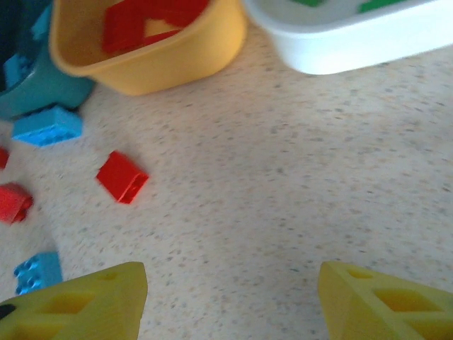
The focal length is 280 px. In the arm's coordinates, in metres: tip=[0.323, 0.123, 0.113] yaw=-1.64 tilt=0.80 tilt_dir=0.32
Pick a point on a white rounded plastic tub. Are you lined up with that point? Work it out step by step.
White rounded plastic tub: pixel (368, 43)
Where the gripper would land if it went straight down: (287, 262)
Gap right in the picture ≈ 0.061 m
Gap up in the picture ≈ 0.118 m
Picture right, in the arm's axes = (cos(yaw), sin(yaw)) = (cos(-1.64), sin(-1.64)) = (-0.069, -0.998)
Picture up, in the arm's axes = (-sin(yaw), cos(yaw)) = (0.998, -0.069)
Move = gap right × picture right + gap up × picture up = 0.061 × (-0.069, -0.998) + 0.118 × (0.998, -0.069) = (0.114, -0.069) m
Target = tip + move = (0.323, 0.123) + (0.114, -0.069) = (0.437, 0.054) m
Distance to move = √(0.114² + (-0.069)²) = 0.133 m
Lined up (within 0.02 m)? 0.133 ≥ 0.02, so no
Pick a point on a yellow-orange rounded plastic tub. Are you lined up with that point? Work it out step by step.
Yellow-orange rounded plastic tub: pixel (211, 43)
Where the gripper would land if it went straight down: (287, 262)
Gap right in the picture ≈ -0.035 m
Gap up in the picture ≈ 0.149 m
Picture right, in the arm's axes = (cos(yaw), sin(yaw)) = (cos(-1.64), sin(-1.64)) = (-0.069, -0.998)
Picture up, in the arm's axes = (-sin(yaw), cos(yaw)) = (0.998, -0.069)
Move = gap right × picture right + gap up × picture up = -0.035 × (-0.069, -0.998) + 0.149 × (0.998, -0.069) = (0.151, 0.025) m
Target = tip + move = (0.323, 0.123) + (0.151, 0.025) = (0.474, 0.148) m
Distance to move = √(0.151² + 0.025²) = 0.153 m
Lined up (within 0.02 m)? 0.153 ≥ 0.02, so no
